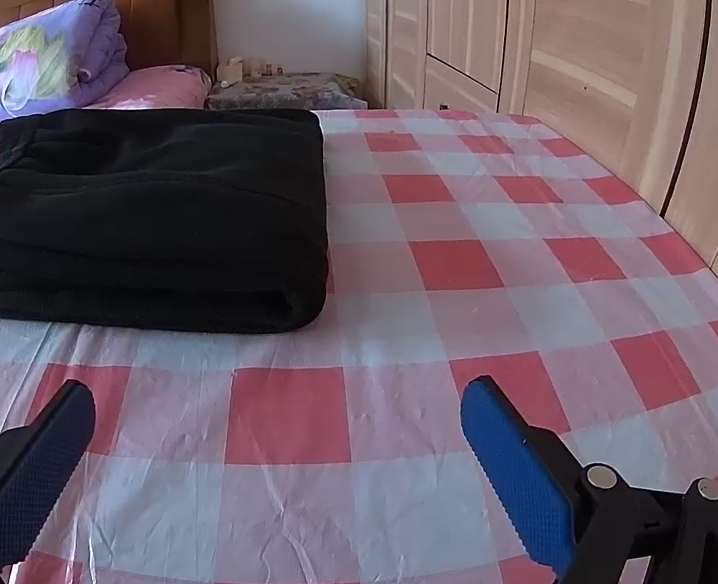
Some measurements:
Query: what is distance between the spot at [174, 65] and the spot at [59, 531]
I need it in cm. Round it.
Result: Approximately 161 centimetres.
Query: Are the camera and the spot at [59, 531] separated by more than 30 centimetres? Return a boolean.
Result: False
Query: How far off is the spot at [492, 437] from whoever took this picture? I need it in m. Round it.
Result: Approximately 0.10 metres.
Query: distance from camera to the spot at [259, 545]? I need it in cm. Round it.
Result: Approximately 15 centimetres.
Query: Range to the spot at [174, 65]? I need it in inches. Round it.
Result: Approximately 53 inches.
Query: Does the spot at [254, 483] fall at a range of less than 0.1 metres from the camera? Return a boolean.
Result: False
